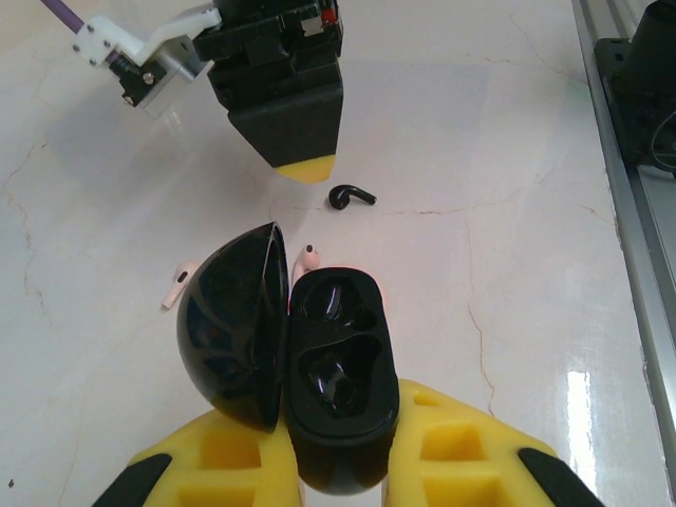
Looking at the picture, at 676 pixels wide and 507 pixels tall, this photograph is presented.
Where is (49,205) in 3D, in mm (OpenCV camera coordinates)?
(-226, -36, 321)

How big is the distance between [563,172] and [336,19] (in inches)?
7.97

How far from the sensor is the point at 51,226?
30.5cm

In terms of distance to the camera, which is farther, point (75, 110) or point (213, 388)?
point (75, 110)

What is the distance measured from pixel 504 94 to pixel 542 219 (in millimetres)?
161

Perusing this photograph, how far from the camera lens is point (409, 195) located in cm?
29.8

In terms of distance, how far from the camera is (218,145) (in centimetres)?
35.8

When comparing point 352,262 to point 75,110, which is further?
point 75,110

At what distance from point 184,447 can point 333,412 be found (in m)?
0.025

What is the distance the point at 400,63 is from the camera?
432mm

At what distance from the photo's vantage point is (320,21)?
7.31 inches

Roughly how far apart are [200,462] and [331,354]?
2.9 cm

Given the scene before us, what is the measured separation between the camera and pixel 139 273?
0.267 m

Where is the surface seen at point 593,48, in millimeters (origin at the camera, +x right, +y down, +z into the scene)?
(263, -210, 425)

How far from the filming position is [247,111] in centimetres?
21.0

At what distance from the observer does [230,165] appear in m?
0.338

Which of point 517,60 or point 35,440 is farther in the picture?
point 517,60

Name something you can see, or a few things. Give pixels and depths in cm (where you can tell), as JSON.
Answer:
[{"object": "pale pink earbud", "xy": [179, 283]}, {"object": "black earbud", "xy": [339, 196], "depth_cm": 29.0}, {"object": "open black charging case", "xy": [340, 371], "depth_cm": 8.1}]
